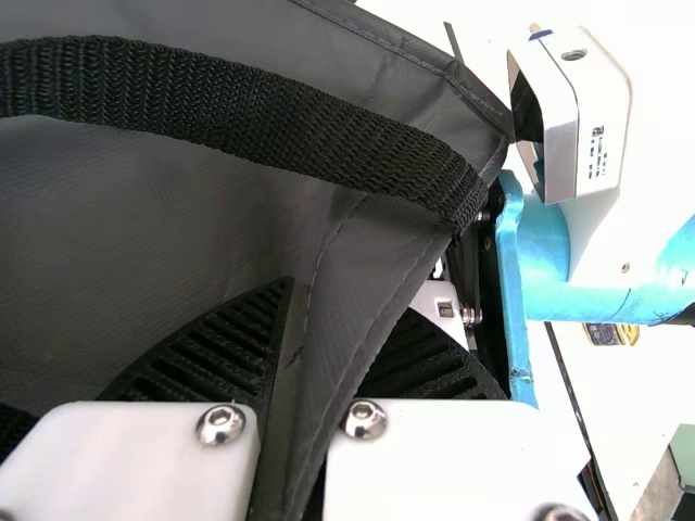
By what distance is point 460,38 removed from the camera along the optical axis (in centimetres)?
55.8

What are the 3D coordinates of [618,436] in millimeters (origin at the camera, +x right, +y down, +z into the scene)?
(378, 256, 585)

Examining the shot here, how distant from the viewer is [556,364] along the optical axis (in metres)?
0.529

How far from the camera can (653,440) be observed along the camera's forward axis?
644 millimetres

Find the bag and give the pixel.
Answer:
(131, 238)

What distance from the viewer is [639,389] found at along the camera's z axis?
25.60 inches

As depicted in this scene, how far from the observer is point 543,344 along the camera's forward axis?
521mm

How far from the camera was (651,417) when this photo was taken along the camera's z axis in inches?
25.72

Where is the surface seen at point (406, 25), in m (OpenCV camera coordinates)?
(0.069, -0.268, 0.495)

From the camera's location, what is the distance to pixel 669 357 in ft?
2.339

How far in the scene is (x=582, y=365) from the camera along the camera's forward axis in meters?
0.567

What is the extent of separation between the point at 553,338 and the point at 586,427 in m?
0.127
